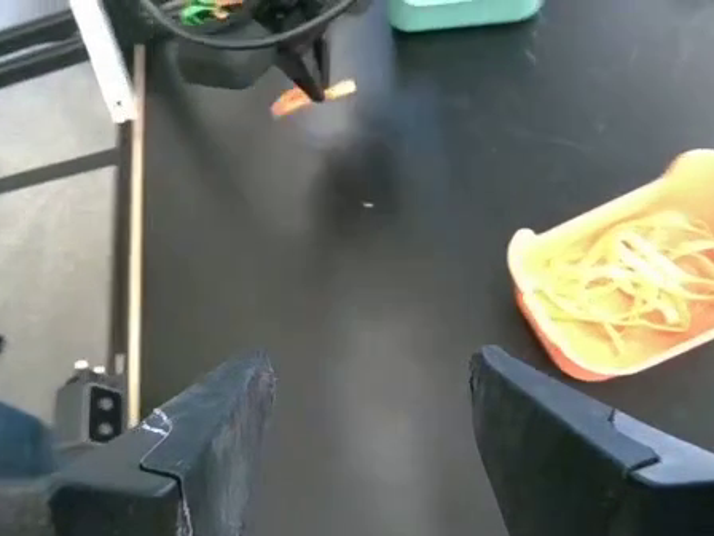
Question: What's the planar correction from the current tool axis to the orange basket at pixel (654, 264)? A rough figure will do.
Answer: 201mm right and 48mm down

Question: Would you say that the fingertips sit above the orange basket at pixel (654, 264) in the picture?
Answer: no

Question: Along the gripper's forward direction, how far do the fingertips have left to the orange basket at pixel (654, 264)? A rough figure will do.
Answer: around 220mm

